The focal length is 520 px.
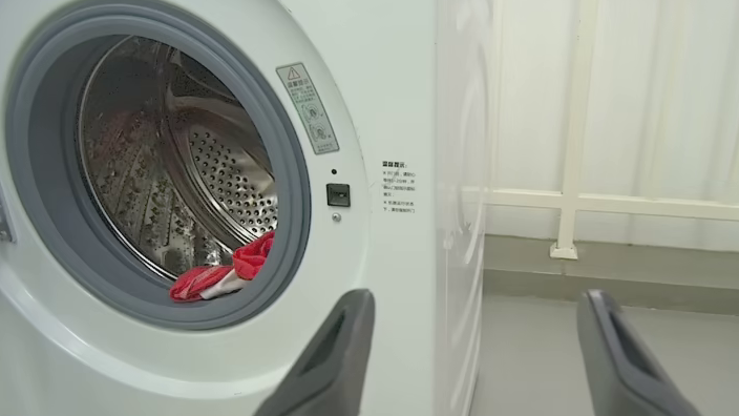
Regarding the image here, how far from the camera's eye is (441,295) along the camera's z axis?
0.509 m

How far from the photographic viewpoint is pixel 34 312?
0.649m

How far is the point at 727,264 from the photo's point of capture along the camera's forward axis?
1118 millimetres

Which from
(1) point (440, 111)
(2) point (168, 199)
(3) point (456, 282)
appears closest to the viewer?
(1) point (440, 111)

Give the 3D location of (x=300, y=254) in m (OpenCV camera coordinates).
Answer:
(-0.067, 0.047, 0.534)

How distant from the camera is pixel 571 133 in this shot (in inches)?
44.36

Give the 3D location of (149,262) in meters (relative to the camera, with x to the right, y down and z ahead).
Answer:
(-0.275, 0.070, 0.703)

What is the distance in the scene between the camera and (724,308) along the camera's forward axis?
1031 mm

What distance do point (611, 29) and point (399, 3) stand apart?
2.977ft

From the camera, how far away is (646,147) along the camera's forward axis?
45.37 inches

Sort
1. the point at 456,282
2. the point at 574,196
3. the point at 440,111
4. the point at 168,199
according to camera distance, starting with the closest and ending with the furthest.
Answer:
the point at 440,111 → the point at 456,282 → the point at 168,199 → the point at 574,196

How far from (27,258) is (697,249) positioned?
1352 mm

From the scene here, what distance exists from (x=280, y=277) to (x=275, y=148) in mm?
135

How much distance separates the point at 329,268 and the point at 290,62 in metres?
0.198

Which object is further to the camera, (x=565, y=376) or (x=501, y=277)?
(x=501, y=277)

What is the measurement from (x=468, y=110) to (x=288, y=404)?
0.534m

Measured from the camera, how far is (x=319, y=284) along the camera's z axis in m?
0.534

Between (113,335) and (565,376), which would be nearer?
(113,335)

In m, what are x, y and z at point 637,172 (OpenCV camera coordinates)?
(0.657, -0.088, 1.177)

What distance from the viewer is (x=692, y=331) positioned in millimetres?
988

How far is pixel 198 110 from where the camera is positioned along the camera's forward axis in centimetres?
89.4

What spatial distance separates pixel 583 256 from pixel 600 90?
1.347 feet

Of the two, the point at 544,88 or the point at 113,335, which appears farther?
the point at 544,88
